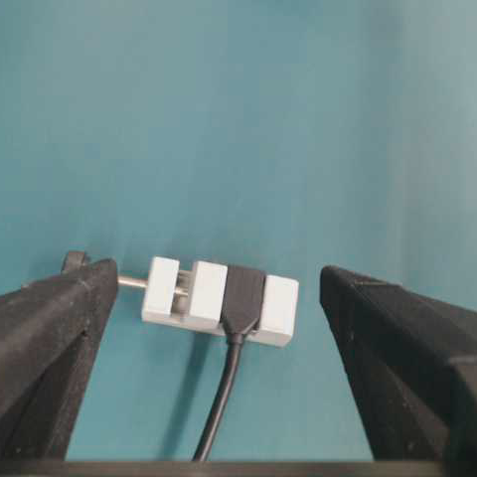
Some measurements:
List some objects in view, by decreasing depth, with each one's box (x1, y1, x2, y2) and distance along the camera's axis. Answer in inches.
1. white plastic block: [183, 261, 228, 331], 10.8 in
2. black cable connector: [193, 265, 266, 461], 10.8 in
3. white plastic block: [142, 256, 180, 324], 10.8 in
4. white plastic block: [248, 275, 299, 347], 10.8 in

